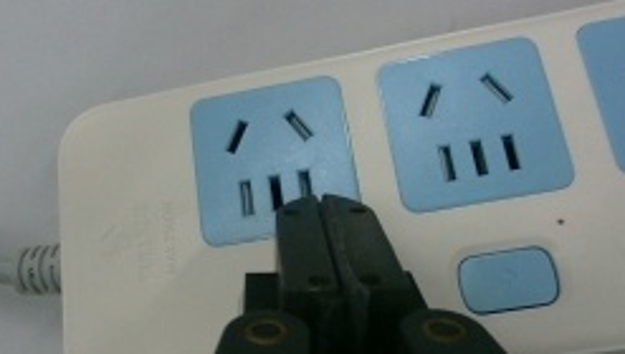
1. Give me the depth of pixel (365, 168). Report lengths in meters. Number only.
0.116
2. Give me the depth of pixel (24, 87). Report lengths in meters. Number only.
0.166
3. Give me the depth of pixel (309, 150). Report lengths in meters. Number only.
0.119
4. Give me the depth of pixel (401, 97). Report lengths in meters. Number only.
0.120
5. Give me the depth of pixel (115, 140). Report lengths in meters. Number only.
0.125
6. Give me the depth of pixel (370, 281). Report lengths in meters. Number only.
0.078
